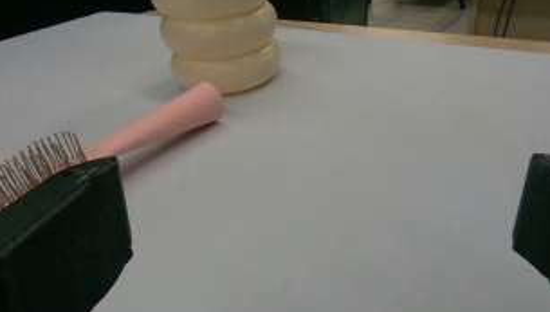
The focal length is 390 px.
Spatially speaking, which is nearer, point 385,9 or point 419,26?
point 419,26

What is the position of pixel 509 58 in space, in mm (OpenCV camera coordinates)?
(213, -88, 349)

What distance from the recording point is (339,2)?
179.7 centimetres

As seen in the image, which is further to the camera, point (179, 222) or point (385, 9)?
point (385, 9)

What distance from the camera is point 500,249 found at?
169mm

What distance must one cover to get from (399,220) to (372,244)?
0.022 meters

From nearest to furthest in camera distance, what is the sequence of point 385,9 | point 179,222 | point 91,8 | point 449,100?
point 179,222
point 449,100
point 91,8
point 385,9

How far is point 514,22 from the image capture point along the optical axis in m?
1.334

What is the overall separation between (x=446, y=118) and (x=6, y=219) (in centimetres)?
26.9

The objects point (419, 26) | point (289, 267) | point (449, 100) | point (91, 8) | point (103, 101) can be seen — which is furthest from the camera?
point (419, 26)

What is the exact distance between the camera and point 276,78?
0.375m

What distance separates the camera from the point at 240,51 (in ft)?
1.090

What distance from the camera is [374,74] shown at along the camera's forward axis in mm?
358

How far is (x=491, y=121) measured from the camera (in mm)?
262

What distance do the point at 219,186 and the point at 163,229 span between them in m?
0.044

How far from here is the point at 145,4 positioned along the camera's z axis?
963mm

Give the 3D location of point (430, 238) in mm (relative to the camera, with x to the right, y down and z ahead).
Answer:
(74, 40, 181)

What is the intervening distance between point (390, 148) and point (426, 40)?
10.64 inches

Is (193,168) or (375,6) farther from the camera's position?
(375,6)

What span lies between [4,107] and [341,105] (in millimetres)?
321

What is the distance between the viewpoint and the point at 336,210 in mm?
208

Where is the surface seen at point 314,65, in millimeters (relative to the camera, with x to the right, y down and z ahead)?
(40, -89, 393)

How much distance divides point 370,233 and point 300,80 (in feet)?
0.684
